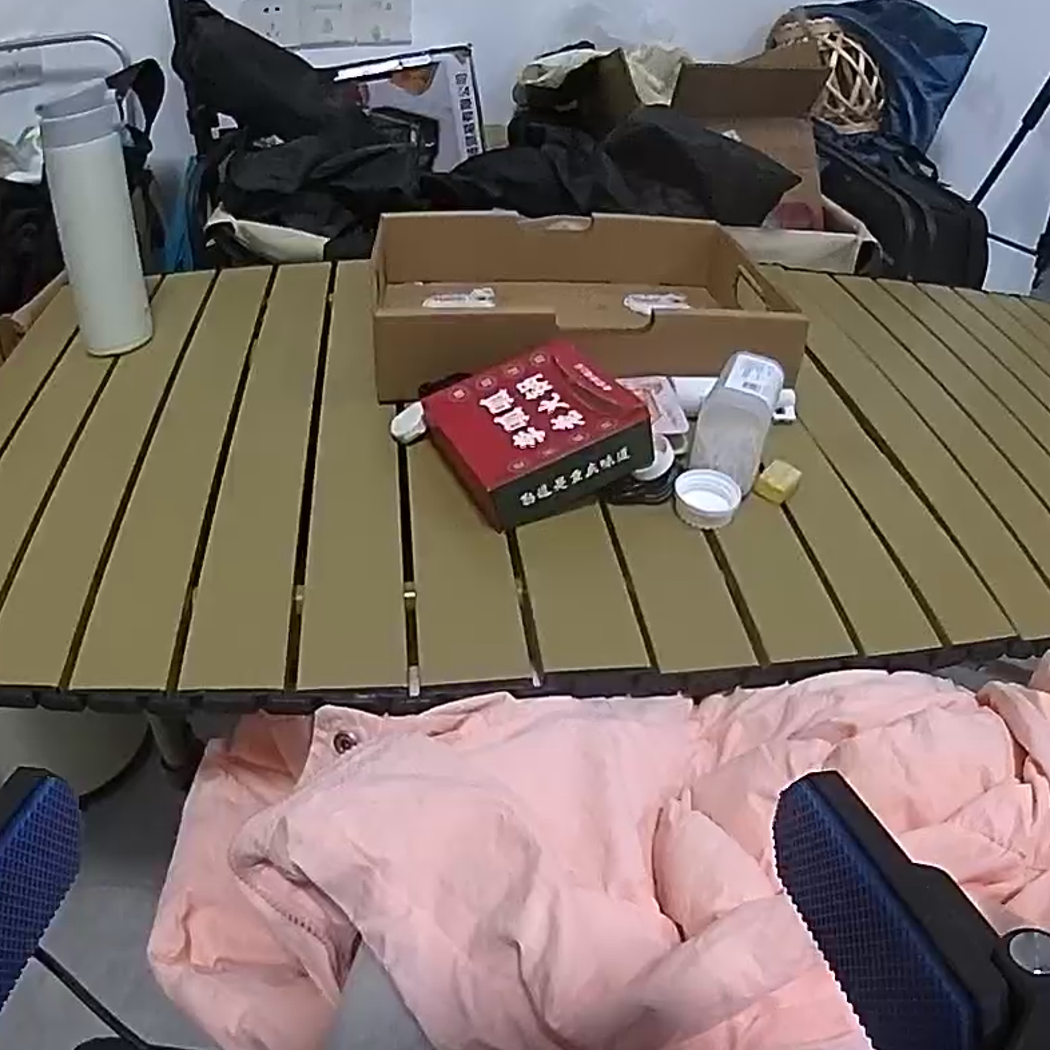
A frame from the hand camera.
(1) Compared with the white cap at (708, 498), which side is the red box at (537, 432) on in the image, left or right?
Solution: left
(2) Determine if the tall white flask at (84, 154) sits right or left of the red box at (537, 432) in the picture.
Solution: left
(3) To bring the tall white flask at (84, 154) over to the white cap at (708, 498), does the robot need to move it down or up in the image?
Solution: down
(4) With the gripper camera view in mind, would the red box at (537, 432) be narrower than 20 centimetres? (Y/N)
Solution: Y
